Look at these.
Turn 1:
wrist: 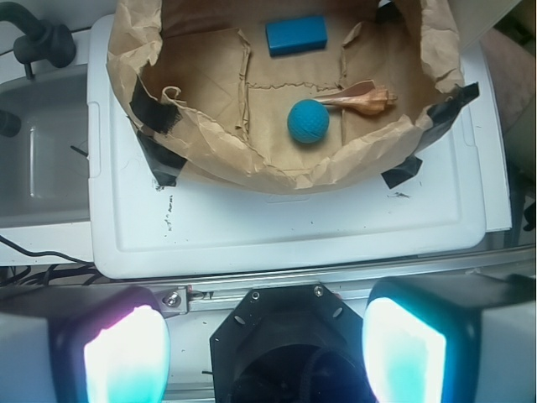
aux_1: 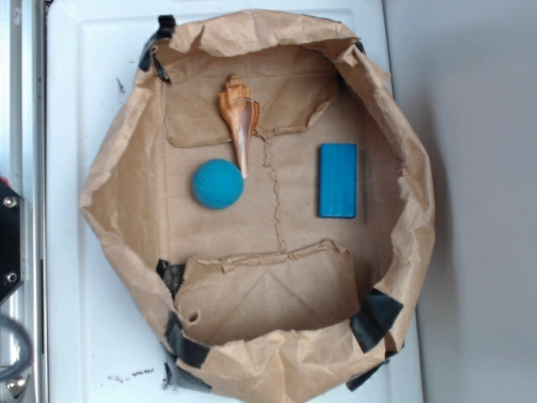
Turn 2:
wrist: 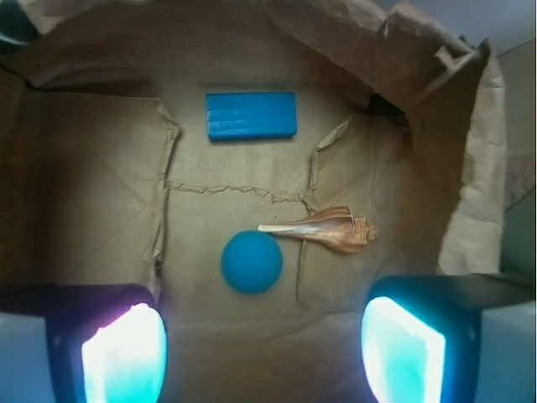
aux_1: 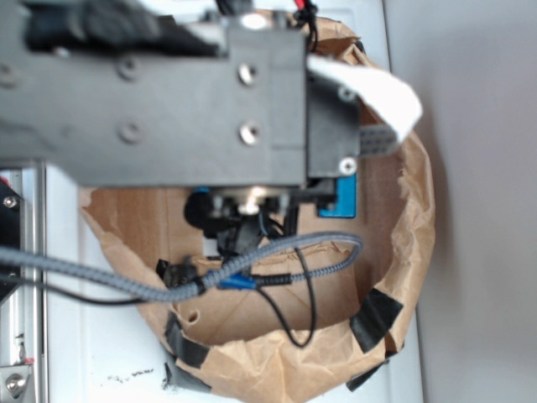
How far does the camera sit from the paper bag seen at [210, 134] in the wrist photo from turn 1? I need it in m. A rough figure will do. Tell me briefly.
Estimated at 0.16 metres.
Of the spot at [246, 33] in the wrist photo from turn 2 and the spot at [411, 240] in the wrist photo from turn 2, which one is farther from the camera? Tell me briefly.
That's the spot at [411, 240] in the wrist photo from turn 2.
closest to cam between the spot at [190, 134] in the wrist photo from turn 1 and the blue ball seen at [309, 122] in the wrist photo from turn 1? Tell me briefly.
The closer one is the spot at [190, 134] in the wrist photo from turn 1.
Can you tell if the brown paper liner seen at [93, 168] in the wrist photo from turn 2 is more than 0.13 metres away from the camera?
Yes
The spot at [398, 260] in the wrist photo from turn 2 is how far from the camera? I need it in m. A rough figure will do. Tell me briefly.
0.20 metres from the camera.
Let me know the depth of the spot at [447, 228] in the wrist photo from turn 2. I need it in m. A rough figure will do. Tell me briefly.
0.11 metres or so.
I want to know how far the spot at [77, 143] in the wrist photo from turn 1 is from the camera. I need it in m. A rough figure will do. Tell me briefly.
I'd estimate 0.36 metres.
